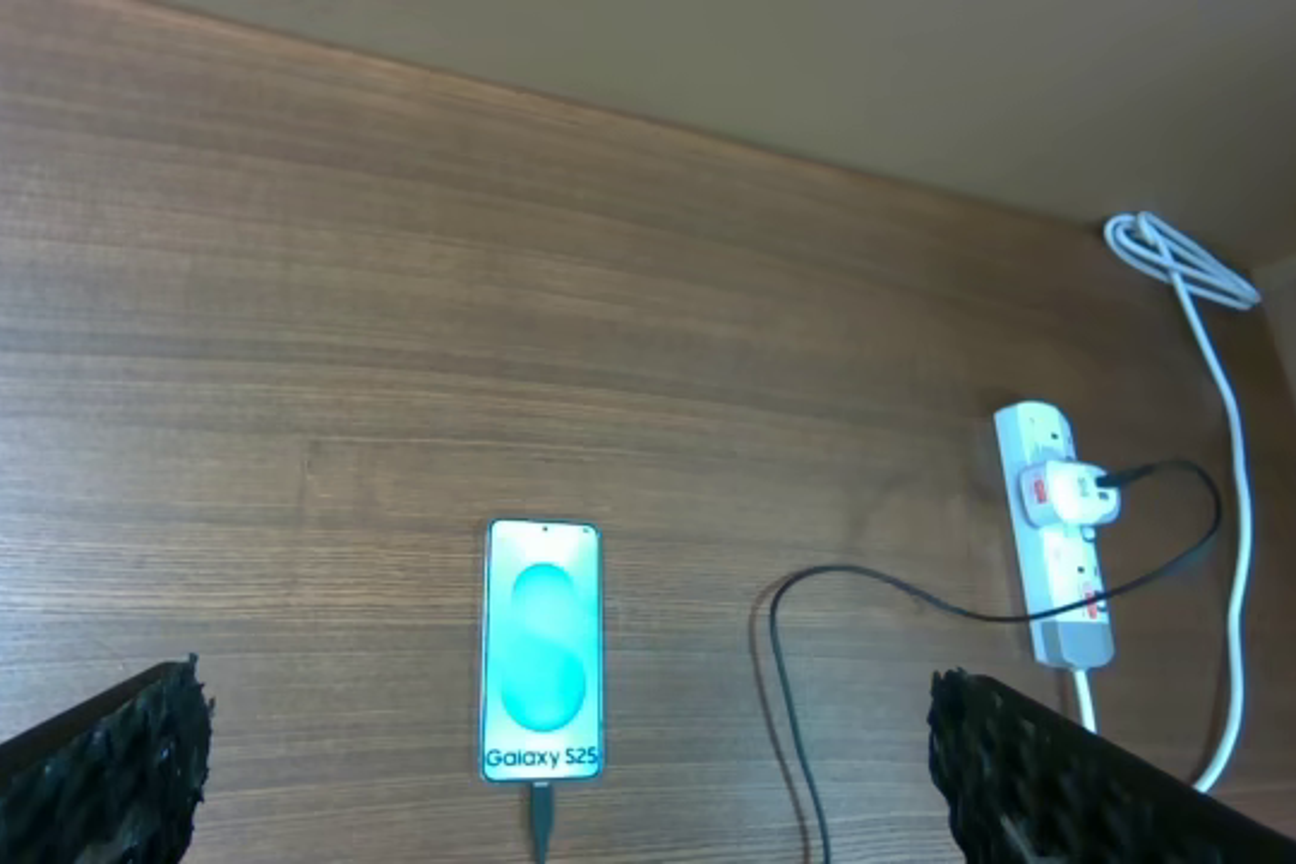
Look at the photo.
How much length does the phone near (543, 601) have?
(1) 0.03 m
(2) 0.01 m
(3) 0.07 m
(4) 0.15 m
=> 4
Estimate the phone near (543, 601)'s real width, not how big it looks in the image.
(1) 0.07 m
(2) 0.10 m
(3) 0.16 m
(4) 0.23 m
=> 1
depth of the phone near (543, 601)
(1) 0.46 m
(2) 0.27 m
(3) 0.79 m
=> 1
